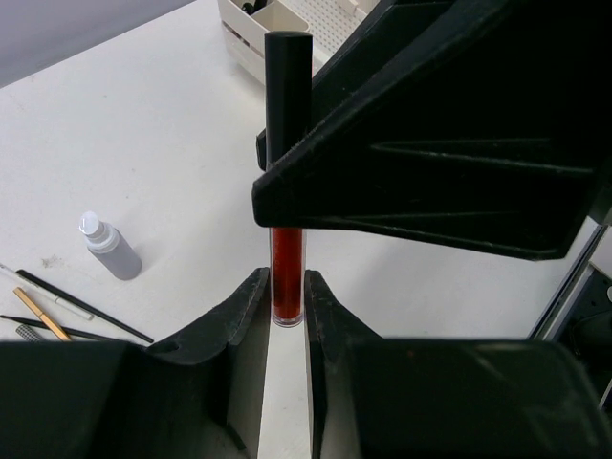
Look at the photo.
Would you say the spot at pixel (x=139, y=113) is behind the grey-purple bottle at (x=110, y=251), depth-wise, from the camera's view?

Yes

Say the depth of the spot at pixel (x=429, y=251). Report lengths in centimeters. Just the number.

46.7

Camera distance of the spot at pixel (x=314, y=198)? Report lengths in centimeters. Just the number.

9.3

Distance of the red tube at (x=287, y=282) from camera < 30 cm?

Yes

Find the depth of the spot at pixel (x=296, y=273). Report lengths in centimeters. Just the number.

13.2

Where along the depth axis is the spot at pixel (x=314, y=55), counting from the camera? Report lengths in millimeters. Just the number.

587

